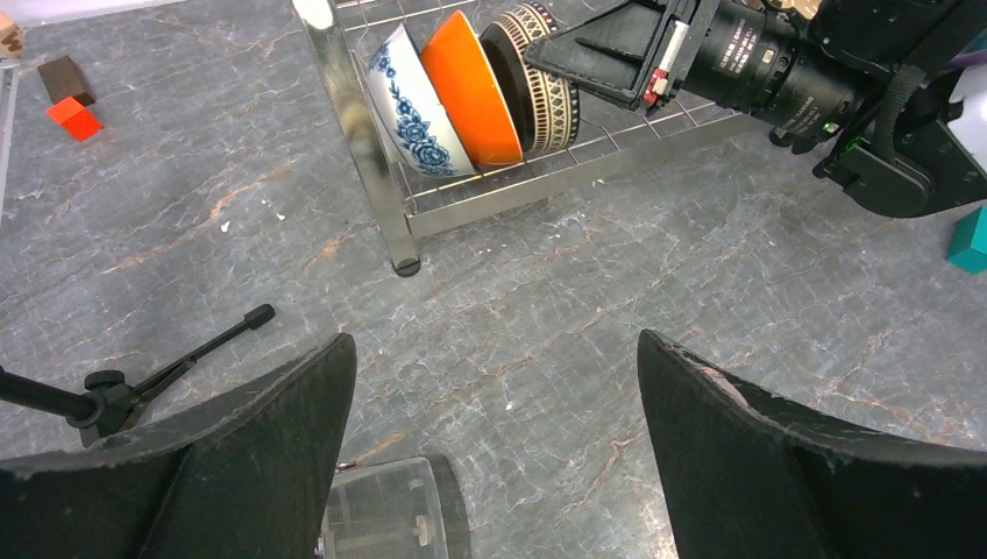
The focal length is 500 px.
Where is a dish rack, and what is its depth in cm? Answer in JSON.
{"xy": [615, 136], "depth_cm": 48.2}
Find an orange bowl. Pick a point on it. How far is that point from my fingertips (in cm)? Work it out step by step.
Where the fingertips would meet: at (494, 344), depth ≈ 14.9 cm
Orange bowl: at (454, 58), depth ≈ 33.2 cm
Forward = object depth - fingertip depth = 33.2 - 14.9 = 18.3 cm
Right of the fingertips ≈ -2.9 cm
Down from the fingertips ≈ -16.6 cm
Straight-line distance = √(forward² + right² + down²) = √(18.3² + (-2.9)² + (-16.6)²) = 24.9 cm
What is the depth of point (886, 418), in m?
0.370
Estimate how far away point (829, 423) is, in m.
0.082
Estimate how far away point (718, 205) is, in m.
0.450
